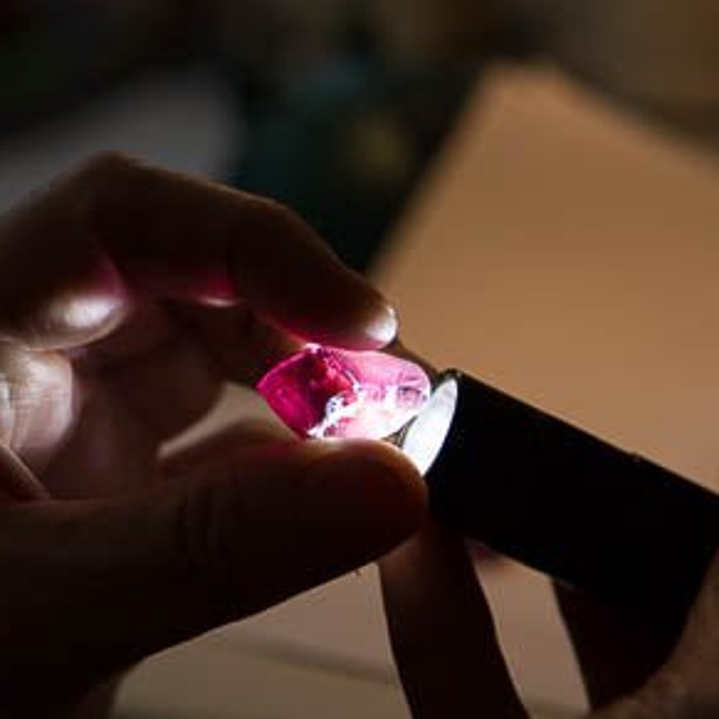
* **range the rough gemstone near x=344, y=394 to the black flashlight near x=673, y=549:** 6 cm.
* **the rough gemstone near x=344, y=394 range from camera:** 41 cm.
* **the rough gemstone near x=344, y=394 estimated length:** 3 cm.
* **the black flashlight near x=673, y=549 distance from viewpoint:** 39 cm.
